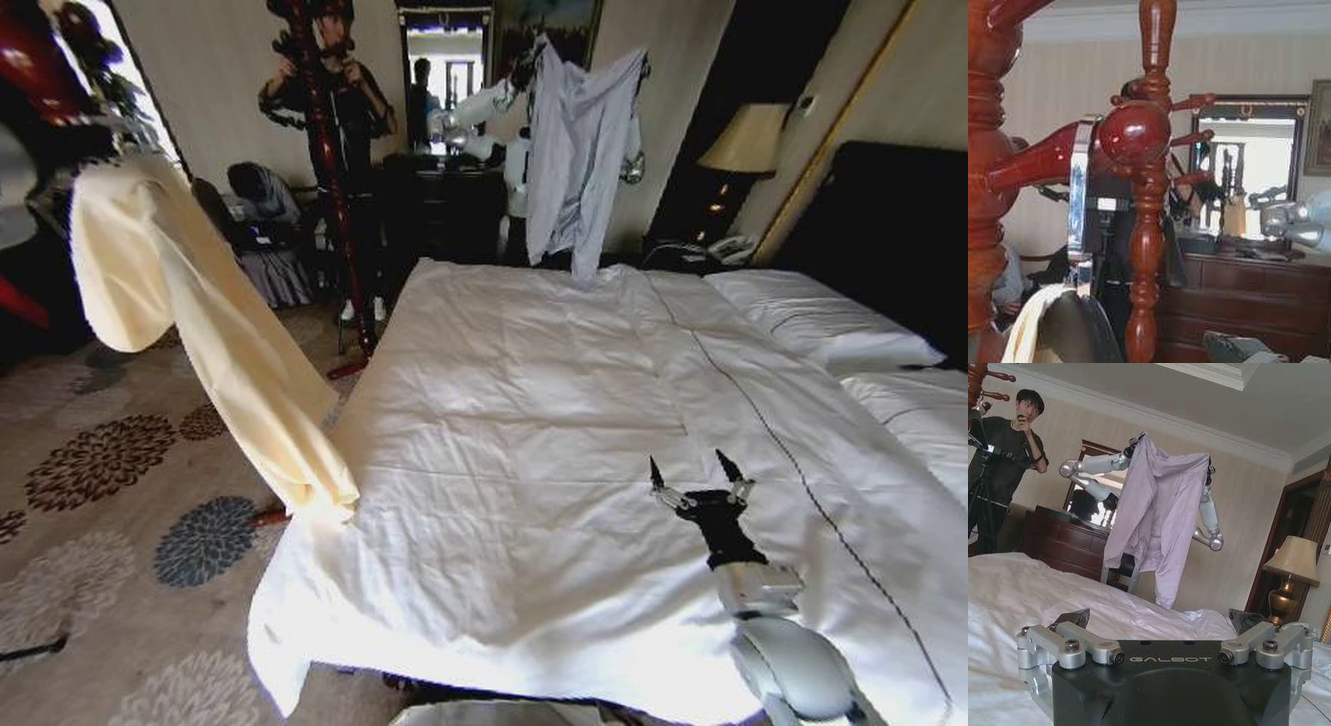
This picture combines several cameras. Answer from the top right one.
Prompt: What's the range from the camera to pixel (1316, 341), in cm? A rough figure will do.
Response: 301 cm.

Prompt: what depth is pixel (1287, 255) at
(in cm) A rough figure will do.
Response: About 321 cm.

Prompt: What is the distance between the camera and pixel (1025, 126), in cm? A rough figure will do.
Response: It's 379 cm away.

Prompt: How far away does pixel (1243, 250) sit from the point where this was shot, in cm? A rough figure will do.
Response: Somewhere near 326 cm.

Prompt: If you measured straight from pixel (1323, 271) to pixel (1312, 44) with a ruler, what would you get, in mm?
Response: I get 1467 mm.

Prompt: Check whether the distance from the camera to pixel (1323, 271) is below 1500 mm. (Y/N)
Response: N.

